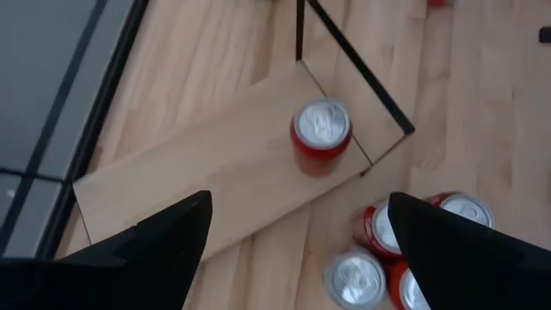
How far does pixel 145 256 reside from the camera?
63 millimetres

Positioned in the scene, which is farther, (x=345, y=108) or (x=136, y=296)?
(x=345, y=108)

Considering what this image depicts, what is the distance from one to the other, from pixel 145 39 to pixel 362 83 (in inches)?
16.33

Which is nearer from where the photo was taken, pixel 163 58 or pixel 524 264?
pixel 524 264

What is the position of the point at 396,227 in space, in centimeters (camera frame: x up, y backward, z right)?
(-2.6, -10.2, 4.4)

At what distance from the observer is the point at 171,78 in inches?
19.83

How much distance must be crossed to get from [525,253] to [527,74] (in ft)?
1.753

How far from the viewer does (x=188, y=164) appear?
0.412 metres

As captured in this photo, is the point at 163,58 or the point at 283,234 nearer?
the point at 283,234

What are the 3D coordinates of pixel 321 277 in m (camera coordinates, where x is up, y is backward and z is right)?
(-0.171, -0.396, 0.063)

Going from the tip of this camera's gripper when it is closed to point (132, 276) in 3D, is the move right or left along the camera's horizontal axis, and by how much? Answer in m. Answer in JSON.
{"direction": "left", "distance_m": 0.041}

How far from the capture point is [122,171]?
1.374 feet

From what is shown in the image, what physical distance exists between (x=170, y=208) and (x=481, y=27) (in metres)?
0.588

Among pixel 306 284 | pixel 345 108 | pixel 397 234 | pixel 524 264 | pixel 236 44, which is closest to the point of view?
pixel 524 264

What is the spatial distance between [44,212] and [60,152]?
0.392 feet

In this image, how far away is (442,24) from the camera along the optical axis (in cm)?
47.7

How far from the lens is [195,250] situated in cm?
9.0

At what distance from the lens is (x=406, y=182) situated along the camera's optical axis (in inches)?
16.46

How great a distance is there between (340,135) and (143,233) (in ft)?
0.754

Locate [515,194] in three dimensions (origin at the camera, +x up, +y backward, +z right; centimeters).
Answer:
(-5.3, -39.8, 34.4)

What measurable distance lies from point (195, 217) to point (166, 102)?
0.453 metres

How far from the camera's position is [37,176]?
517mm

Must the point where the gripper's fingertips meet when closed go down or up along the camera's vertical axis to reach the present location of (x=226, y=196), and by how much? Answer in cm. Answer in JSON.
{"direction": "down", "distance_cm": 3.6}

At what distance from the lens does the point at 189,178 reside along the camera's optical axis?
0.407 metres

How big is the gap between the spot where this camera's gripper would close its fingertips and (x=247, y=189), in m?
0.291

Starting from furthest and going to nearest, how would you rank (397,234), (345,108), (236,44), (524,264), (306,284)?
(236,44) → (345,108) → (306,284) → (397,234) → (524,264)

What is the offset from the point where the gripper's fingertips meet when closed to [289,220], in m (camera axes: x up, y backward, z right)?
(-0.076, -0.310, 0.008)
